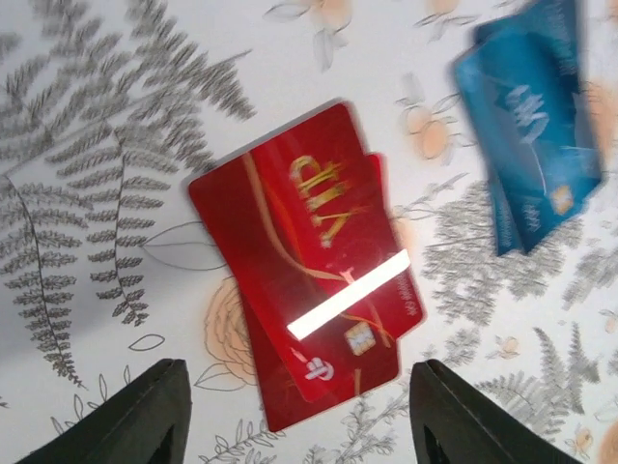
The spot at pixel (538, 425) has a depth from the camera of 8.3 in.
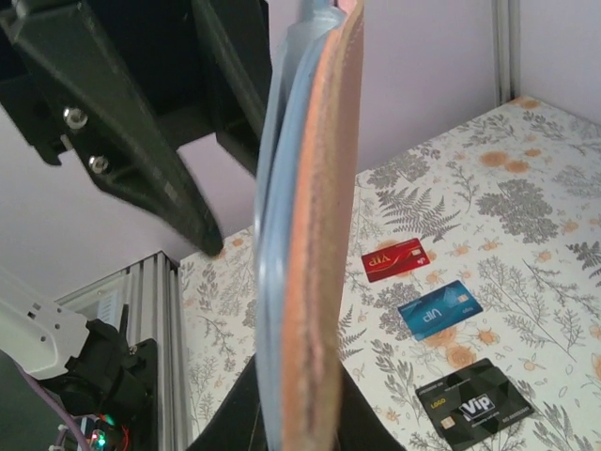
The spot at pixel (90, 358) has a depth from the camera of 17.0 in.
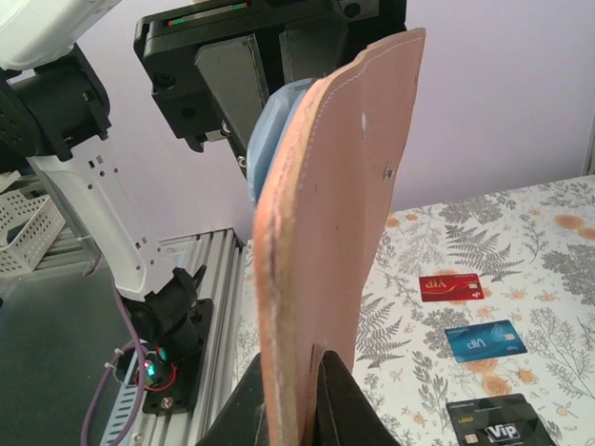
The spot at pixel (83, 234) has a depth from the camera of 33.1 in.
